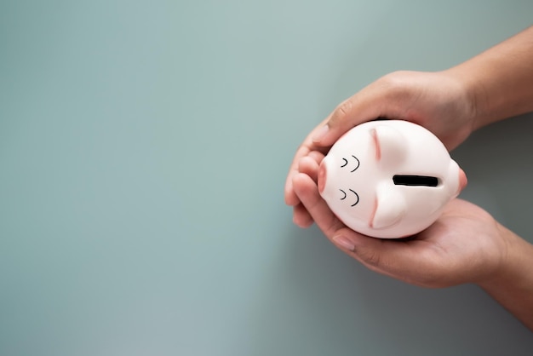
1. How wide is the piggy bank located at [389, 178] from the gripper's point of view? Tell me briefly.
The piggy bank located at [389, 178] measures 9.1 centimetres across.
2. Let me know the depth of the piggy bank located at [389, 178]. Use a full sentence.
Seen from the camera, the piggy bank located at [389, 178] lies at a depth of 34.5 centimetres.
